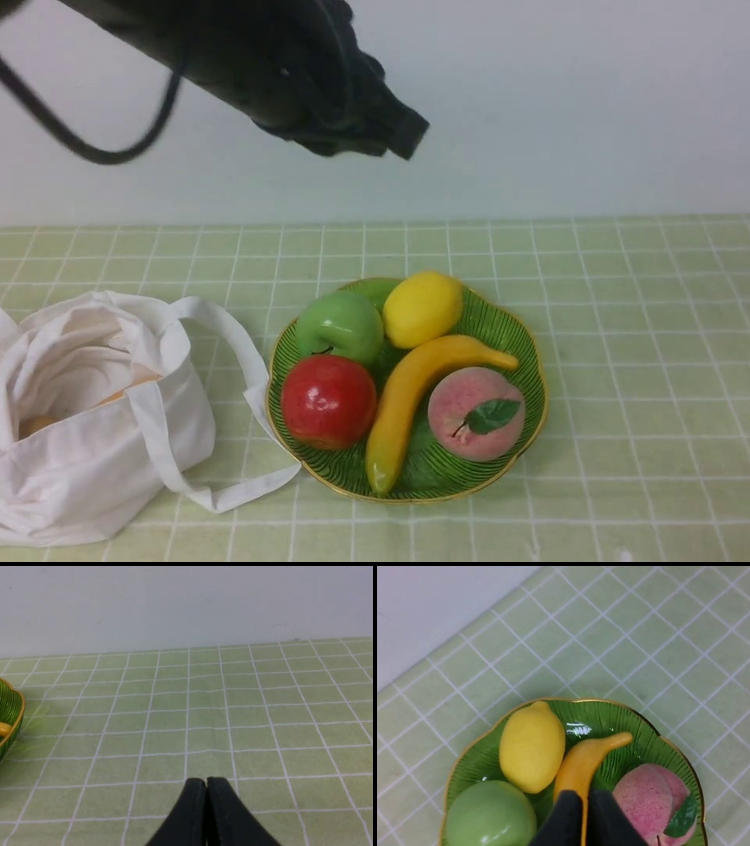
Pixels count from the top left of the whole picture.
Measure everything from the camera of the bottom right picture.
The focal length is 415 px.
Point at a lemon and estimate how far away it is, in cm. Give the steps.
Pixel: (531, 746)
Edges: (518, 787), (547, 703)
Apparent span = √((547 - 518)² + (787 - 703)²) = 89 px
True span ≈ 8.3 cm
Depth = focal length · true span / apparent span = 415 · 8.3 / 89 = 38.7 cm
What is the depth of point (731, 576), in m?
0.527
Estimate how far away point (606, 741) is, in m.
0.414
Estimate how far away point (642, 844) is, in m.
0.086
